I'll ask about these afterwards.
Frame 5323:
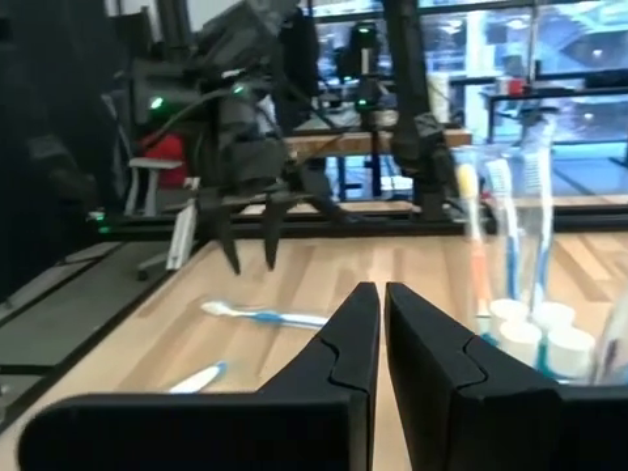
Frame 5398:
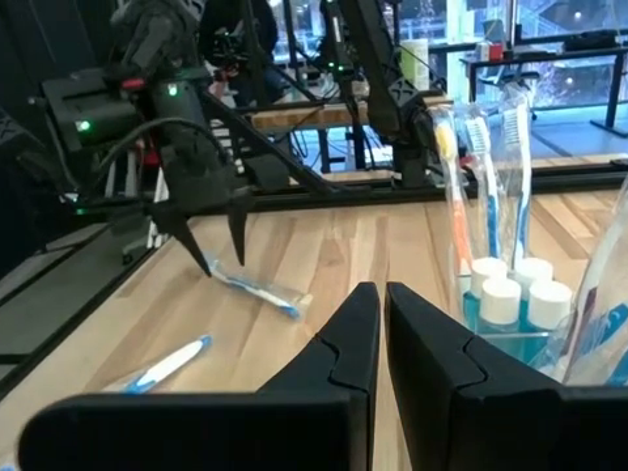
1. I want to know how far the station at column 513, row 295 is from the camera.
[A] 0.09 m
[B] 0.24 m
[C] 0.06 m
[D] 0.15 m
B
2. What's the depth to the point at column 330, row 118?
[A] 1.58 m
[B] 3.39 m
A
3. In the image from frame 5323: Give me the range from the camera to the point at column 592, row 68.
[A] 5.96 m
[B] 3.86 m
B
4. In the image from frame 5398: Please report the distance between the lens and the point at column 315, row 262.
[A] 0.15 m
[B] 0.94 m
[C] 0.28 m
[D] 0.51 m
D
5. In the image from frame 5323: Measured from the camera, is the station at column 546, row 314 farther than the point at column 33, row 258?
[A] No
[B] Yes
A
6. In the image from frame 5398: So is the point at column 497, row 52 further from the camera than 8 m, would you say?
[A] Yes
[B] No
B
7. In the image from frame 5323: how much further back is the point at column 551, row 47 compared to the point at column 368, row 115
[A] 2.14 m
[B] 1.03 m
A
